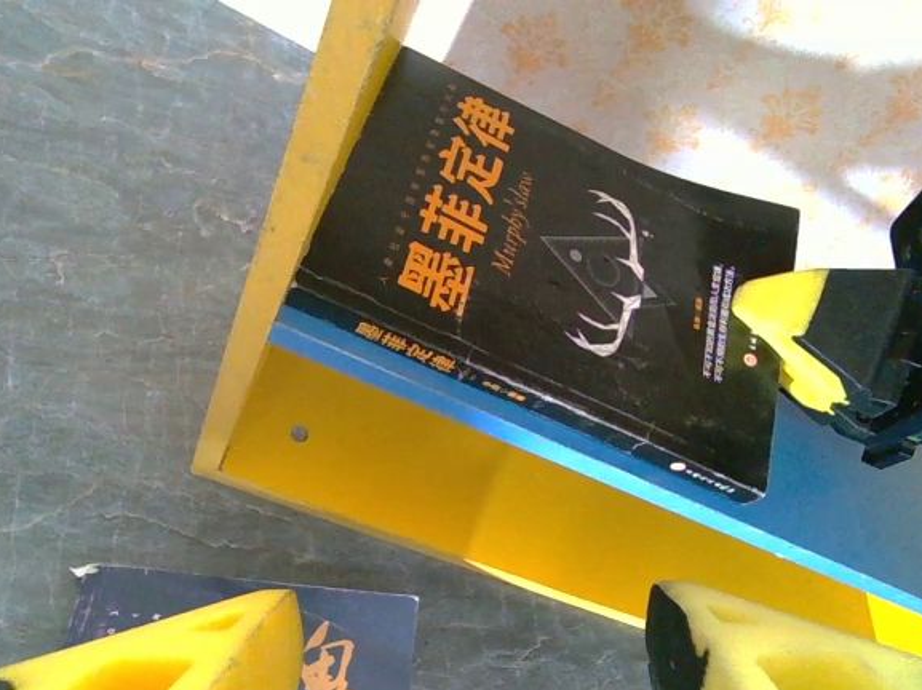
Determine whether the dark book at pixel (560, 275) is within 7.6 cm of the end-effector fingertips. no
